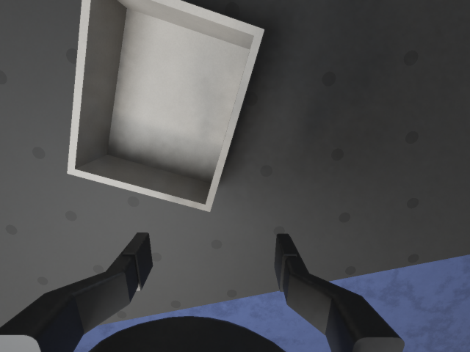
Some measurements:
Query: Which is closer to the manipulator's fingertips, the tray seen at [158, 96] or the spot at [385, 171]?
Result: the tray seen at [158, 96]
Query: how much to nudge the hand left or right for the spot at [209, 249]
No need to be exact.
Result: left by 10 millimeters
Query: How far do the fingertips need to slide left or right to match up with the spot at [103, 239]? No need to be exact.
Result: left by 99 millimeters
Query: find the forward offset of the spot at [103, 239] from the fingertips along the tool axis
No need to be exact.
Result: 70 millimeters
